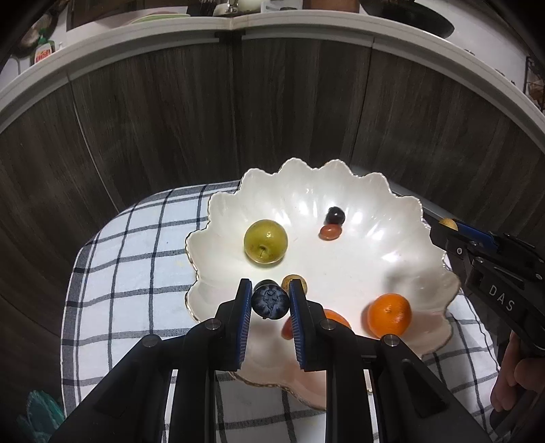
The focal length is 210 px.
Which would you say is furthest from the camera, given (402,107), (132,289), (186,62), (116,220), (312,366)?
(186,62)

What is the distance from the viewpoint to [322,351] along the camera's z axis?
0.220 ft

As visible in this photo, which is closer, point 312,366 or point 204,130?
point 312,366

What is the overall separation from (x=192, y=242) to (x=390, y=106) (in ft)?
1.50

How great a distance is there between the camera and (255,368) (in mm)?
129

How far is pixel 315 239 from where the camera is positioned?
265mm

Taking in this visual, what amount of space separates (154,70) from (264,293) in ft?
1.63

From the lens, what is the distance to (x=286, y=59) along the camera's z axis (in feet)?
1.25

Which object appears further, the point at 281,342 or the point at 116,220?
the point at 116,220

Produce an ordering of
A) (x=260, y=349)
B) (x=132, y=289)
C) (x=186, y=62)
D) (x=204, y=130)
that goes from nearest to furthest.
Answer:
1. (x=260, y=349)
2. (x=132, y=289)
3. (x=186, y=62)
4. (x=204, y=130)

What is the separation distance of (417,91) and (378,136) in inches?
5.94

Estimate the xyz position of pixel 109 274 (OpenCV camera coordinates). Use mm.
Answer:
(-217, 58, 220)

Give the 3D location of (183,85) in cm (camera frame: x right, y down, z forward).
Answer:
(-21.0, -35.6, 38.8)

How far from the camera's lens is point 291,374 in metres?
0.14

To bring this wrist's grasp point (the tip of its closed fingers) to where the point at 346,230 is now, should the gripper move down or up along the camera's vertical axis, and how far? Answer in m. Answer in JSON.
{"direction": "up", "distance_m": 0.037}

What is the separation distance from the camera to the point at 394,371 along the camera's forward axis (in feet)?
0.15

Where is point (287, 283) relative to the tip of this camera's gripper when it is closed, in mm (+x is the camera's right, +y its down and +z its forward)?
(17, 15, 69)

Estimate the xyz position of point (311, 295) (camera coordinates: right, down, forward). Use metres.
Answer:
(0.044, 0.069, 0.214)

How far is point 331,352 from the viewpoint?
6.3cm

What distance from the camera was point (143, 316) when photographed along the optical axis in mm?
192

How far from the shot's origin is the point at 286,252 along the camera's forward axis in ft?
0.82

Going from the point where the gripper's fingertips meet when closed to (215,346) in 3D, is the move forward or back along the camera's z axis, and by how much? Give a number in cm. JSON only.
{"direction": "back", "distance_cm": 6.2}

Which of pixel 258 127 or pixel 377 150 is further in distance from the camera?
pixel 258 127

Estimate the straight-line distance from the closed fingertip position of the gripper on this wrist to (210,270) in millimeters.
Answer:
82

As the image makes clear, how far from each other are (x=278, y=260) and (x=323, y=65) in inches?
17.27

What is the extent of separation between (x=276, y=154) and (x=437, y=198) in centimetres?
47.6

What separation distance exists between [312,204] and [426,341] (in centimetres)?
22.1
